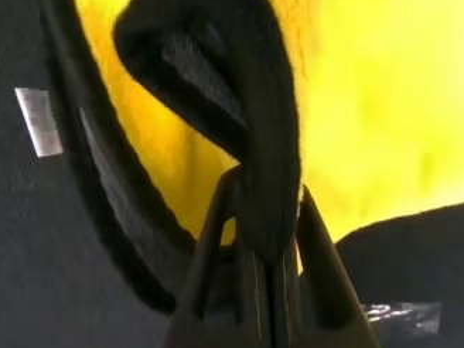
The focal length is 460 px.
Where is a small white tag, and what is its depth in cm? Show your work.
Pixel: (33, 98)
Edge pixels: (30, 89), (52, 155)
Apparent size = sqrt((52 - 30)**2 + (155 - 89)**2) = 70 px
True size ~ 2.9 cm
Distance from the camera = focal length * true size / apparent size = 460 * 2.9 / 70 = 19.1 cm
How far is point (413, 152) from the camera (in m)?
0.207
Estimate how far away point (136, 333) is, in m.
0.255
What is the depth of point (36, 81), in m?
0.187
